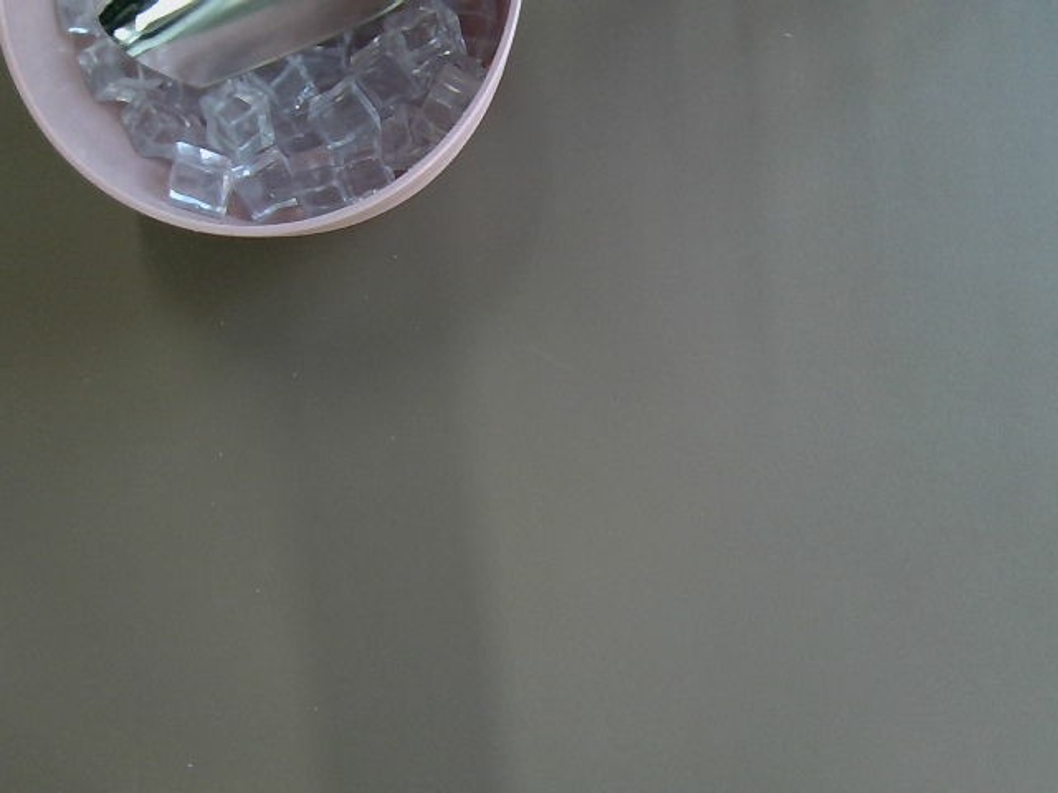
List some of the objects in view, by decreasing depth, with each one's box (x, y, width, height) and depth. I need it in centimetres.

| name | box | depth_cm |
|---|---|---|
| clear ice cube | [233, 149, 65, 72] | 31.4 |
| clear ice cube | [289, 147, 63, 69] | 31.3 |
| clear ice cube | [332, 142, 61, 56] | 31.2 |
| clear ice cube | [121, 94, 84, 66] | 31.1 |
| clear ice cube | [307, 76, 72, 69] | 31.1 |
| clear ice cube | [380, 104, 48, 68] | 31.1 |
| clear ice cube | [200, 79, 74, 83] | 30.8 |
| clear ice cube | [349, 33, 73, 79] | 30.8 |
| clear ice cube | [246, 55, 73, 59] | 30.8 |
| clear ice cube | [169, 142, 64, 76] | 30.7 |
| clear ice cube | [299, 40, 50, 53] | 30.6 |
| clear ice cube | [78, 38, 84, 64] | 30.5 |
| clear ice cube | [413, 64, 68, 78] | 30.4 |
| pink plastic bowl | [0, 0, 521, 238] | 28.8 |

